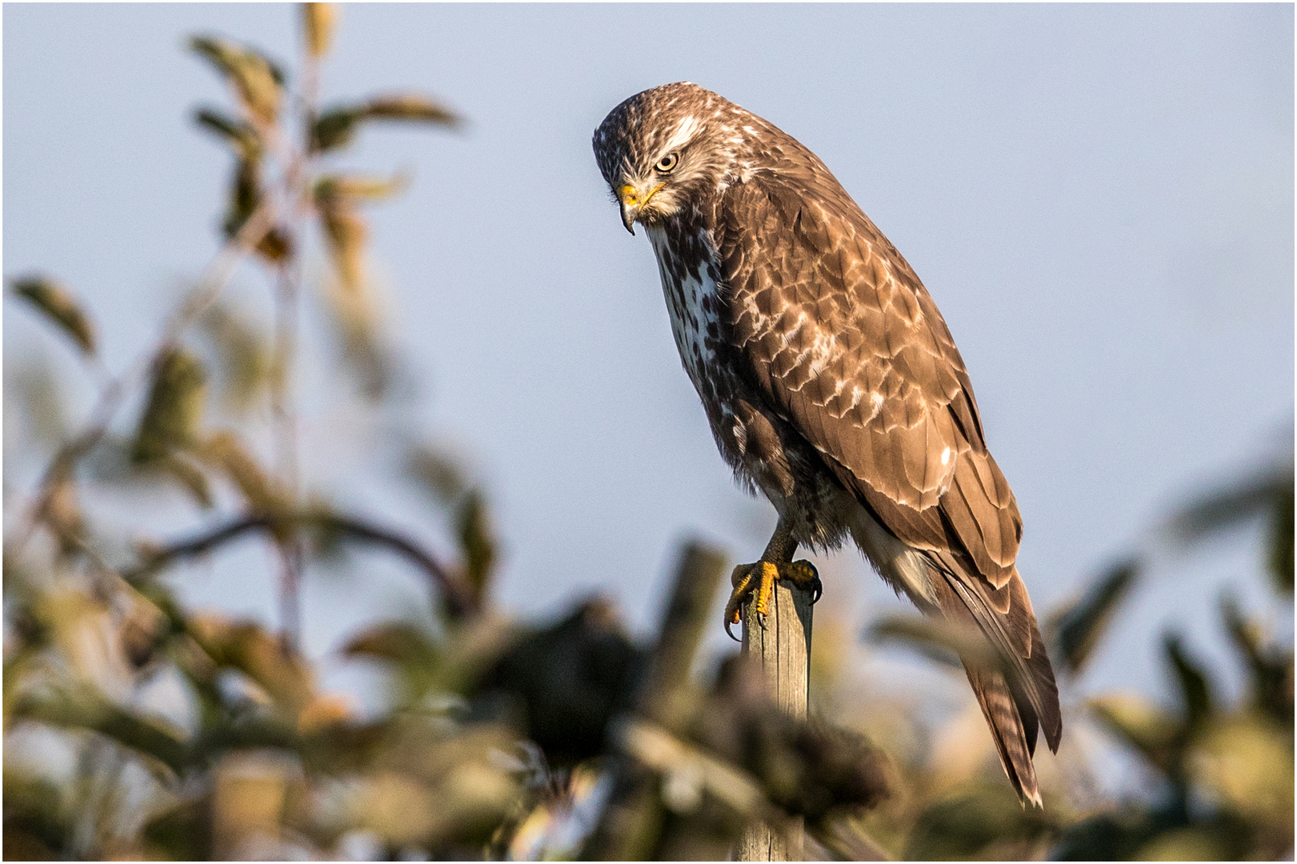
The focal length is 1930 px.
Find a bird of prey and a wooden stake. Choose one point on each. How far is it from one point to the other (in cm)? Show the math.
Bird of prey: pixel (833, 383), depth: about 117.3 cm
Wooden stake: pixel (787, 696), depth: about 95.2 cm
Offset in the image plane: about 16.6 cm
Depth offset = 117.3 - 95.2 = 22.1 cm
Straight-line distance = sqrt(offset in the image plane^2 + depth offset^2) = sqrt(16.6^2 + 22.1^2) = 27.6 cm
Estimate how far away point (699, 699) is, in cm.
53.4
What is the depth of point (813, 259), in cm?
118.3
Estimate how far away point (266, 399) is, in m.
0.64
